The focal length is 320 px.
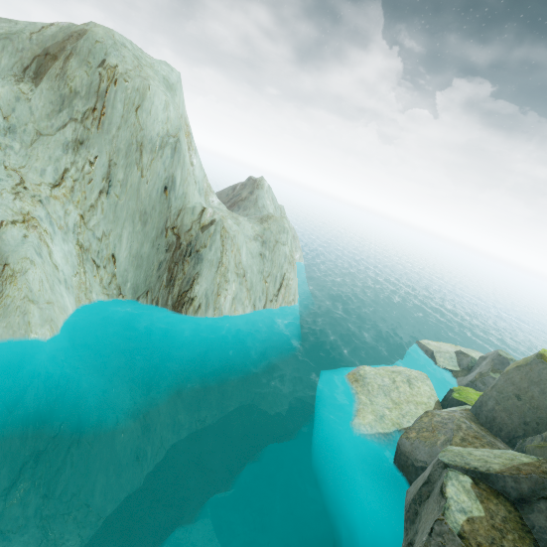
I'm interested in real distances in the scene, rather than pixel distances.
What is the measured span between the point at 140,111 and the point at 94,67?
113 inches

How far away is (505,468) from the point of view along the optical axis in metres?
8.93

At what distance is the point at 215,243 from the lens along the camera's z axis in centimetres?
2053

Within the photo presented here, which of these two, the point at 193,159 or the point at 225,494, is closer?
the point at 225,494

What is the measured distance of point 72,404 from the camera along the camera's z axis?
15.3 m

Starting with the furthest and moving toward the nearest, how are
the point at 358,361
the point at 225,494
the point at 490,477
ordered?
1. the point at 358,361
2. the point at 225,494
3. the point at 490,477

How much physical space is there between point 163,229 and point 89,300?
5.79 meters

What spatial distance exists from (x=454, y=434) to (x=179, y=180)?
1980 cm

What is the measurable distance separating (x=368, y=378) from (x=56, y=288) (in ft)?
58.5

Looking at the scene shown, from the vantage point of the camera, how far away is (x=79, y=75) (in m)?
17.4

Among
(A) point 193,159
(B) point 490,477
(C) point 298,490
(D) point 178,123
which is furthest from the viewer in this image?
(A) point 193,159

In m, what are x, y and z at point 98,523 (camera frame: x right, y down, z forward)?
(-8.84, 12.72, 15.88)

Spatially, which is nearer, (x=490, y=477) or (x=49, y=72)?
(x=490, y=477)

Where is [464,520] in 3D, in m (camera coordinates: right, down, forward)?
(4.82, 6.26, 7.63)

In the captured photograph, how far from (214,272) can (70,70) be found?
12942 mm

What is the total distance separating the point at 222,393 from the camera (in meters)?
22.0

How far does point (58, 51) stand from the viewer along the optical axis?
1746cm

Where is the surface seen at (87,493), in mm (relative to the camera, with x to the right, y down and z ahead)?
(-9493, 11327, 16131)

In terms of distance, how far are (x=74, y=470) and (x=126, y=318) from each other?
808 centimetres

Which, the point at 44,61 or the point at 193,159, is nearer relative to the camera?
the point at 44,61

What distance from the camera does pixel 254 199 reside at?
115ft

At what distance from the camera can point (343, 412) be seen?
1670cm

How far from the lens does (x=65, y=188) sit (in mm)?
17233
